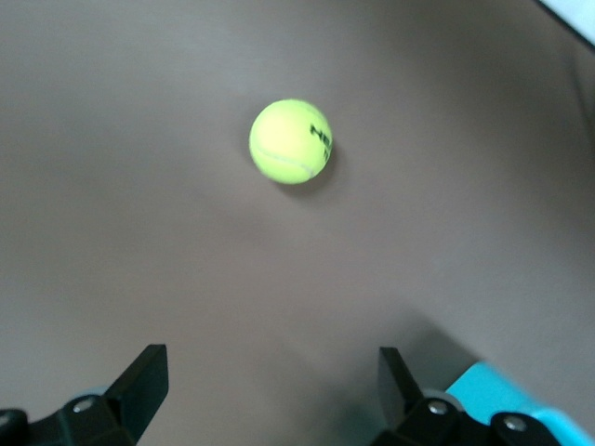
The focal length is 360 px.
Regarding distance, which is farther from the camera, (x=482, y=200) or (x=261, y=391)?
(x=261, y=391)

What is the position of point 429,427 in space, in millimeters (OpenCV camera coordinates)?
(35, 55, 96)

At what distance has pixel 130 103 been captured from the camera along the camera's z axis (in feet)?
1.103

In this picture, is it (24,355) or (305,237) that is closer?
(305,237)

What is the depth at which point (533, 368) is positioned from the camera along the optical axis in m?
0.313

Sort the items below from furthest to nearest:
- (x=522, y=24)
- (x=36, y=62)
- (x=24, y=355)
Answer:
1. (x=24, y=355)
2. (x=36, y=62)
3. (x=522, y=24)

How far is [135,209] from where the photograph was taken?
1.127 feet

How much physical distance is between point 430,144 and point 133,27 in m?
0.292

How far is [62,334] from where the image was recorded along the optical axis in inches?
14.21

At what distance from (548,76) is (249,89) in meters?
0.257

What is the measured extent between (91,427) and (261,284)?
241 millimetres

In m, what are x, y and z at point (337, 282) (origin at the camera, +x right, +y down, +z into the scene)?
(0.035, 0.053, 0.330)

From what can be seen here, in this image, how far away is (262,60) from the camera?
1.053 ft

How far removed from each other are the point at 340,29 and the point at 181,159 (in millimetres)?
185

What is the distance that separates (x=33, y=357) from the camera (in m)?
0.366

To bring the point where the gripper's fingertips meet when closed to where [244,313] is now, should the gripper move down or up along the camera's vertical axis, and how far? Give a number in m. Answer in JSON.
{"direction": "down", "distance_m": 0.025}

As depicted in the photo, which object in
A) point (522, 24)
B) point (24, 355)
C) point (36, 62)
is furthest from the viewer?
point (24, 355)

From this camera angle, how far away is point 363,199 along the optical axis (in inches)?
12.66

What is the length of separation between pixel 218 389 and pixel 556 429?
0.890ft

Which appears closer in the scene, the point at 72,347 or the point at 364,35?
the point at 364,35

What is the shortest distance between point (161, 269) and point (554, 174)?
1.197 feet

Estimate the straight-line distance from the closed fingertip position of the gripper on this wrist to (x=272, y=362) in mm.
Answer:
193

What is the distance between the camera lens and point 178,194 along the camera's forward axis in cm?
33.8

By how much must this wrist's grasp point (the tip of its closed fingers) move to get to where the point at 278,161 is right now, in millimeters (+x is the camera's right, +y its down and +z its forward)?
(-6, -108, 111)

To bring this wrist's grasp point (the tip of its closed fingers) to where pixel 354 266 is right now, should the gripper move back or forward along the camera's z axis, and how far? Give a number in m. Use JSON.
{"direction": "forward", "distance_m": 0.163}

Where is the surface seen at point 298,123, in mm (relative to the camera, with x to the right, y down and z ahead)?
(-1, -76, 269)

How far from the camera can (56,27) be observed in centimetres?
33.8
